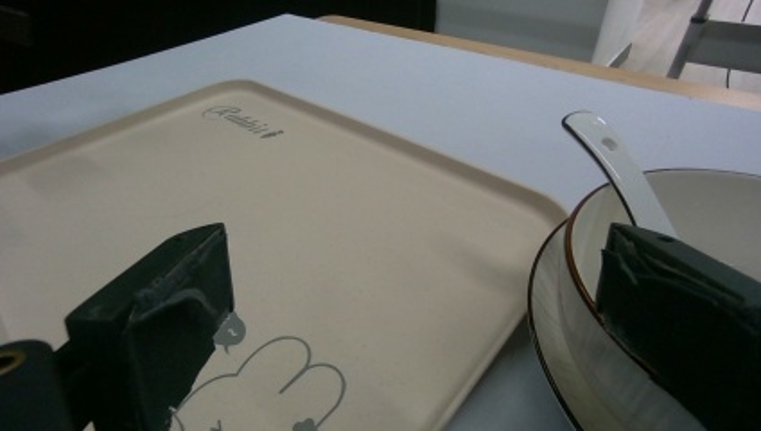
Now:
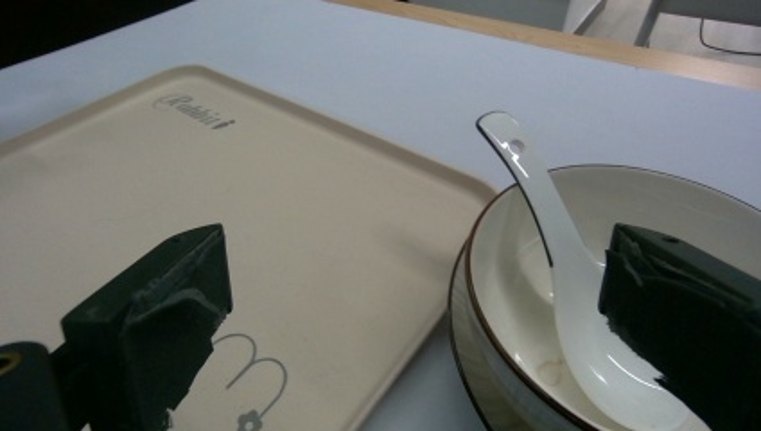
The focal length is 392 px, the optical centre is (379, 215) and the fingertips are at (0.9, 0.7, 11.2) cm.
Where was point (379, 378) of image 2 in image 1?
[449, 391]
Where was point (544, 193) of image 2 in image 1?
[640, 193]
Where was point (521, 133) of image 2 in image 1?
[610, 132]
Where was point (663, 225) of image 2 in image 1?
out of view
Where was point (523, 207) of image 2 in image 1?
[618, 206]
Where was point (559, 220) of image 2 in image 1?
[657, 222]
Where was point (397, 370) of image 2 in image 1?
[471, 383]
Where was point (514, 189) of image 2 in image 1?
[607, 188]
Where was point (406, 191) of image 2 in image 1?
[463, 203]
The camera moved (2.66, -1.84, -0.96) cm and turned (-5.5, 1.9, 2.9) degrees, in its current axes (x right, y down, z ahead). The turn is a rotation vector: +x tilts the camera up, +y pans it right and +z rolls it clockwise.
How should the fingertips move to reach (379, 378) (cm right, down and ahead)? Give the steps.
In image 1: (449, 391)
Lens distortion: small
Corrected for the turn = (449, 391) rotated by (5.5, -1.9, -2.9) degrees = (441, 343)
Disparity in x = 441 - 379 = 62 px
Pixels from centre = 441 - 379 = 62 px
Depth = (focal length * move right - pixels from centre * move ahead) / disparity = (392 * 2.66 - 62 * (-0.96)) / 62 = (1042.72 - (-59.52)) / 62 = 1102.24 / 62 = 17.8 cm
Right of the camera = (x - centre x) * depth / focal length = (379 - 379) * 17.8 / 392 = 0.0 cm
Down from the camera = (y - centre y) * depth / focal length = (378 - 215) * 17.8 / 392 = 7.4 cm
From the fingertips = (right, down, depth) - fingertips = (0.0, 7.4, 17.8) - (0.9, 0.7, 11.2) = (-0.9, 6.7, 6.6) cm
Would closing now pinch that exact spot? no
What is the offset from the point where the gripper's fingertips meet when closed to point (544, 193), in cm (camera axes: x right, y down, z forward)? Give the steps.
In image 1: (640, 193)
Lens distortion: small
Corrected for the turn = (640, 193) rotated by (5.5, -1.9, -2.9) degrees = (622, 143)
Disparity in x = 622 - 544 = 78 px
Pixels from centre = 622 - 379 = 243 px
Depth = (focal length * move right - pixels from centre * move ahead) / disparity = (392 * 2.66 - 243 * (-0.96)) / 78 = (1042.72 - (-233.28)) / 78 = 1276 / 78 = 16.4 cm
Right of the camera = (x - centre x) * depth / focal length = (544 - 379) * 16.4 / 392 = 6.9 cm
Down from the camera = (y - centre y) * depth / focal length = (193 - 215) * 16.4 / 392 = -0.9 cm
From the fingertips = (right, down, depth) - fingertips = (6.9, -0.9, 16.4) - (0.9, 0.7, 11.2) = (6.0, -1.6, 5.2) cm
Would closing now pinch that exact spot? no
